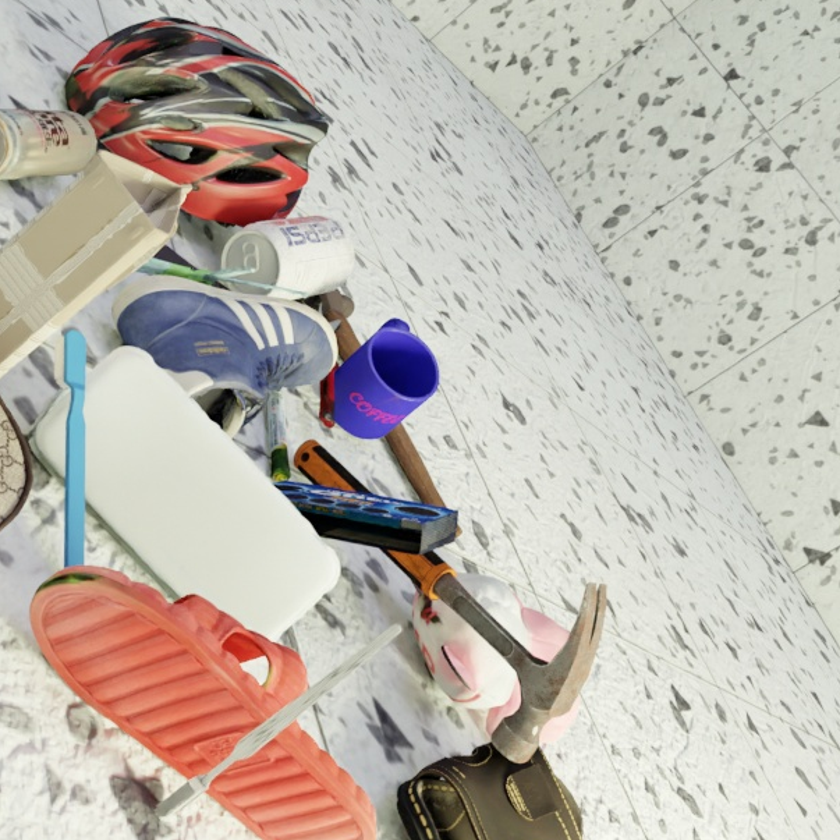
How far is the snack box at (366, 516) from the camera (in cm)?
95.9
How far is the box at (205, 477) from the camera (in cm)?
85.4
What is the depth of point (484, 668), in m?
1.042
